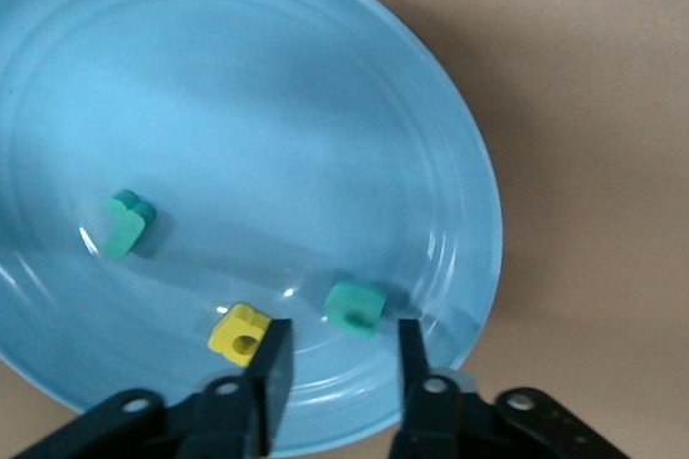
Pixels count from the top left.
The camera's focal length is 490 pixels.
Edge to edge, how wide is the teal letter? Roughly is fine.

about 21 mm

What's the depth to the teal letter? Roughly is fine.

about 182 mm

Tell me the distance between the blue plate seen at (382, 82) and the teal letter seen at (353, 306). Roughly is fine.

about 85 mm

